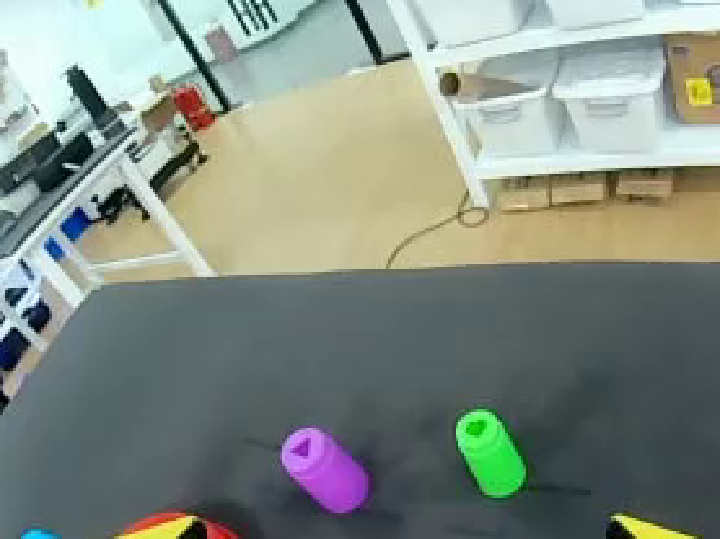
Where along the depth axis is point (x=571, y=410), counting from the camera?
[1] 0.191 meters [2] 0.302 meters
2
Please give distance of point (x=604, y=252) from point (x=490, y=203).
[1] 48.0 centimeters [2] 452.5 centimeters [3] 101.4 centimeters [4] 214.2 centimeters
1
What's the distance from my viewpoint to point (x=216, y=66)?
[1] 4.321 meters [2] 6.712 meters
1
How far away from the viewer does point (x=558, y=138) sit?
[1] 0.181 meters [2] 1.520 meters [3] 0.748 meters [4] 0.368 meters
2
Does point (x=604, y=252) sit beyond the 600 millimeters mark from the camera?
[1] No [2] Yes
2
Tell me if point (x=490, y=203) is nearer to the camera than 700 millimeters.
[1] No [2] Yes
1
